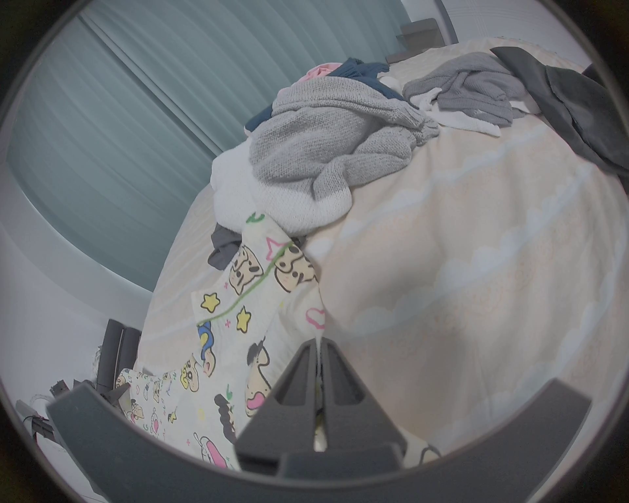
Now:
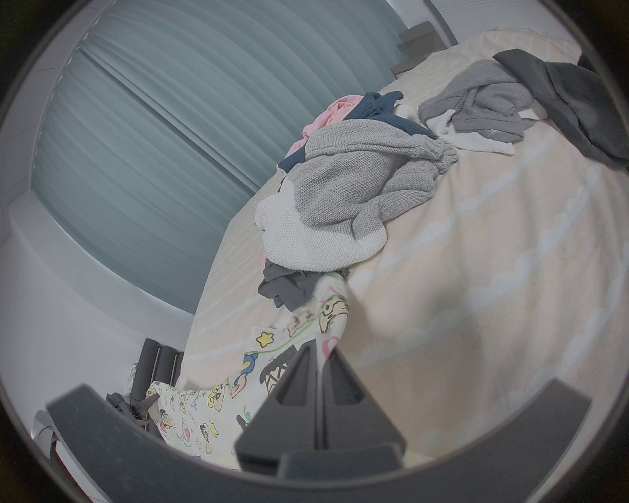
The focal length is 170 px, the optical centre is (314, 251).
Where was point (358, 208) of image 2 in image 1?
[322, 166]
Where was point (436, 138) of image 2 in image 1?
[418, 108]
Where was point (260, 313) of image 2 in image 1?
[211, 287]
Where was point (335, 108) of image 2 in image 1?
[315, 73]
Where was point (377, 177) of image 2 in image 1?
[348, 137]
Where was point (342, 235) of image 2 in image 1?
[299, 193]
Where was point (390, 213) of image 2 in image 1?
[358, 177]
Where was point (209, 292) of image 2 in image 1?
[168, 267]
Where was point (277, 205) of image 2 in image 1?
[231, 161]
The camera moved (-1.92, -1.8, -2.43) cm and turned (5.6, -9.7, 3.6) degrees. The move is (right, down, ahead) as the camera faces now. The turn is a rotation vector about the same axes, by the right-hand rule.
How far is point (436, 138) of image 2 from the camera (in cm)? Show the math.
In image 1: (418, 108)
Lens distortion: too large to triangulate
Depth: about 16.5 cm
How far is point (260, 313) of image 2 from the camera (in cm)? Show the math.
In image 1: (211, 287)
Lens distortion: too large to triangulate
Depth: about 25.8 cm
